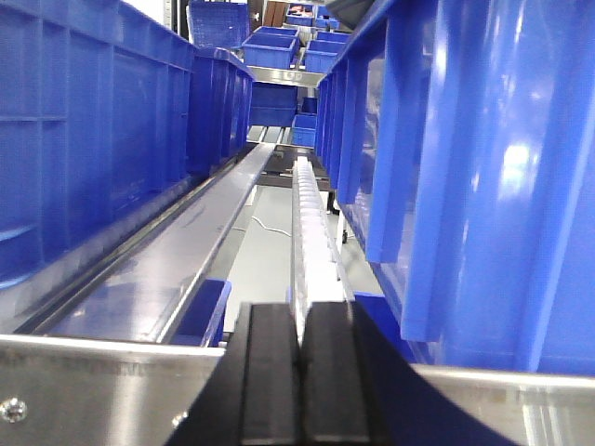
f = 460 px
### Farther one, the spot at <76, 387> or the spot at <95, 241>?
spot at <95, 241>

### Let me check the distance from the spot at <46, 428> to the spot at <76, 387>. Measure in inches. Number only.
0.7

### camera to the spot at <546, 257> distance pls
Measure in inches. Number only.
6.7

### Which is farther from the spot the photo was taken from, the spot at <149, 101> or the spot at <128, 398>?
spot at <149, 101>

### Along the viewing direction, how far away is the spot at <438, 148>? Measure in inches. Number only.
7.6

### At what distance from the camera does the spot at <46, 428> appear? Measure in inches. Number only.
6.8

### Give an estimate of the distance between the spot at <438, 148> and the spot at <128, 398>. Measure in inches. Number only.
6.4

